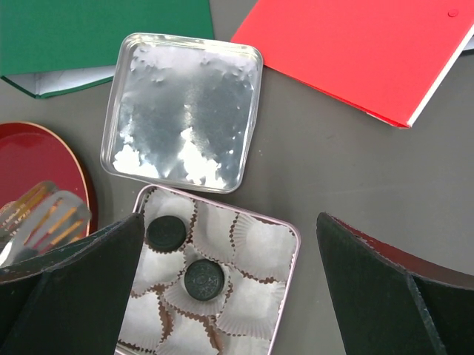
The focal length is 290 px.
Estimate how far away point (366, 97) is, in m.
0.300
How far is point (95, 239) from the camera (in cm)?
10.4
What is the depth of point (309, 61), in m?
0.334
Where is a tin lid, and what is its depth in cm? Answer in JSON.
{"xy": [186, 111], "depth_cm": 36.3}
